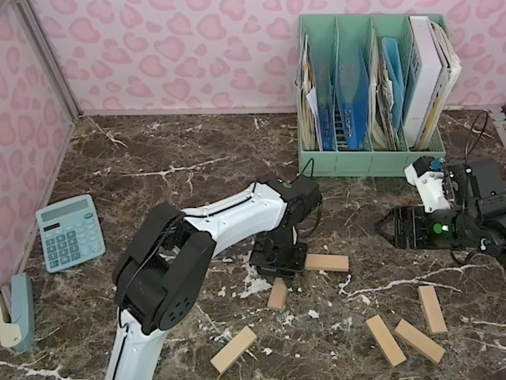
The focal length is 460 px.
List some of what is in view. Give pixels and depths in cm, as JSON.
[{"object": "wooden block right upright", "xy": [432, 309], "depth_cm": 88.4}, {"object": "wooden block", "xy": [382, 333], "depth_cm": 85.3}, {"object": "wooden block slanted right", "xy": [409, 333], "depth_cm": 85.2}, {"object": "clear sleeve printed paper", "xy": [311, 30], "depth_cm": 106.6}, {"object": "white thick binder", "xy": [423, 121], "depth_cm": 106.3}, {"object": "teal desk calculator", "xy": [70, 234], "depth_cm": 98.2}]
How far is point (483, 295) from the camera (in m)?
0.909
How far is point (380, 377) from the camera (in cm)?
81.5
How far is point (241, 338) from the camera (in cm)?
85.1
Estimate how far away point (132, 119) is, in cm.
122.9
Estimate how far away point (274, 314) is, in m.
0.892
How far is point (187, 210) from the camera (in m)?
0.579
